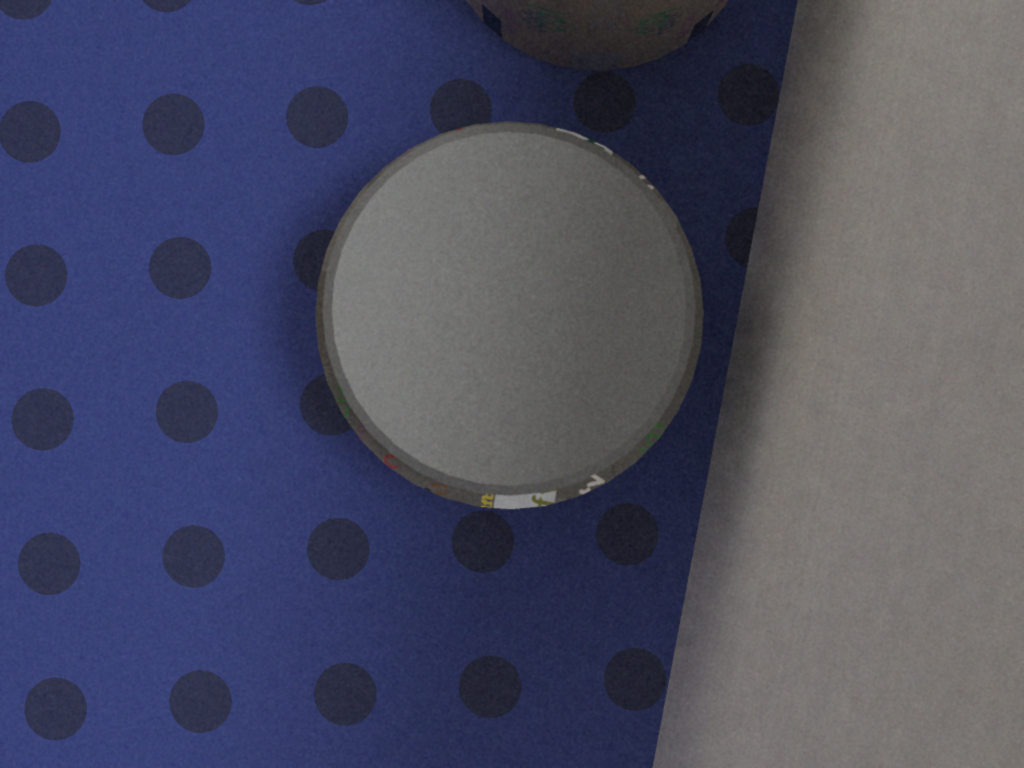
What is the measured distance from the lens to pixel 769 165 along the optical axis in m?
0.493

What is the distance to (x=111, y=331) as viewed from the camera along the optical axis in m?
0.500

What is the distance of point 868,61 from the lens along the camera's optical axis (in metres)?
0.353

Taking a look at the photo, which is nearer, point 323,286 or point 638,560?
point 323,286

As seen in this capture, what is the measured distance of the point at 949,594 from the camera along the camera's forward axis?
21.3 centimetres

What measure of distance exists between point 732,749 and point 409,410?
93 mm

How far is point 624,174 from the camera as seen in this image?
40.4cm

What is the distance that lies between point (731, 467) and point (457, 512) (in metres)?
0.080

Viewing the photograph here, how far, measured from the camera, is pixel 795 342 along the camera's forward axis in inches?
14.92

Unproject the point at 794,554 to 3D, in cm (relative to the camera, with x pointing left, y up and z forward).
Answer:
(-4.5, -2.7, 32.9)

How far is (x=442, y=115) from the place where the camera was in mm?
501

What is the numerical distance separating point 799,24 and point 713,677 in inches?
6.48

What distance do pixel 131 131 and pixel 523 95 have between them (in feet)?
0.312

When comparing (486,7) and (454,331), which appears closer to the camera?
(454,331)

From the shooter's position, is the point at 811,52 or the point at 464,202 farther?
the point at 811,52

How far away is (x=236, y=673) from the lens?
1.632ft

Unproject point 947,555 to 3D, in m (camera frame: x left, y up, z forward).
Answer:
(-0.046, -0.018, 0.217)
